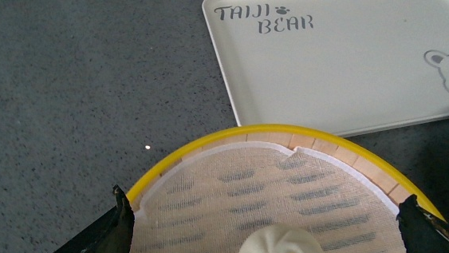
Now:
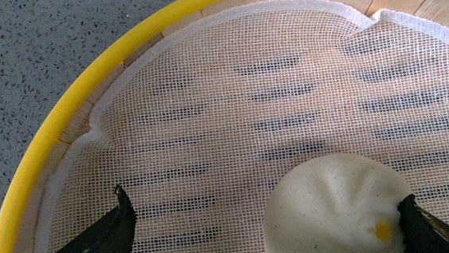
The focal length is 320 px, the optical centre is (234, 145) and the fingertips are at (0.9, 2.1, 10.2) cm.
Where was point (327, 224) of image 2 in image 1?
out of view
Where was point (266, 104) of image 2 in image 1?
[238, 198]
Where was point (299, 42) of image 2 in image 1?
[256, 164]
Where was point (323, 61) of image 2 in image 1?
[269, 173]
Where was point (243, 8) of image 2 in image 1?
[224, 146]
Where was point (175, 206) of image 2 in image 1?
out of view
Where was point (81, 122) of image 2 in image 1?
[136, 205]
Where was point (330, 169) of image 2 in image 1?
[268, 231]
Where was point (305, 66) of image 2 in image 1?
[260, 177]
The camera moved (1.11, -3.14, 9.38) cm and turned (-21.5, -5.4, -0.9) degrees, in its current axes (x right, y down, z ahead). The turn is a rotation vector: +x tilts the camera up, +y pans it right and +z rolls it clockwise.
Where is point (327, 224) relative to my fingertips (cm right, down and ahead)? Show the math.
Same point in image 1: out of view, so can't triangulate
Estimated depth ~ 9.5 cm
Right of the camera = (x - centre x) * depth / focal length = (327 - 234) * 9.5 / 320 = 2.8 cm
Down from the camera = (y - centre y) * depth / focal length = (224 - 145) * 9.5 / 320 = 2.3 cm
From the fingertips = (right, down, depth) - fingertips = (2.8, 2.3, 9.5) - (0.9, 2.1, 10.2) = (1.9, 0.2, -0.7) cm
Between the fingers? yes
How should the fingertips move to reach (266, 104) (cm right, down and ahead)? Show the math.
Same point in image 1: (238, 198)
Lens distortion: small
Corrected for the turn = (238, 198) rotated by (21.5, 5.4, 0.9) degrees = (269, 77)
Parallax in y = 77 - 104 = -27 px
Pixels from centre = 77 - 145 = -68 px
Depth = (focal length * move down - pixels from centre * move ahead) / parallax = (320 * (-3.14) - (-68) * 9.38) / (-27) = (-1004.8 - (-637.84)) / (-27) = -366.96 / (-27) = 13.6 cm
Right of the camera = (x - centre x) * depth / focal length = (266 - 234) * 13.6 / 320 = 1.4 cm
Down from the camera = (y - centre y) * depth / focal length = (104 - 145) * 13.6 / 320 = -1.7 cm
From the fingertips = (right, down, depth) - fingertips = (1.4, -1.7, 13.6) - (0.9, 2.1, 10.2) = (0.5, -3.8, 3.4) cm
Between the fingers? no
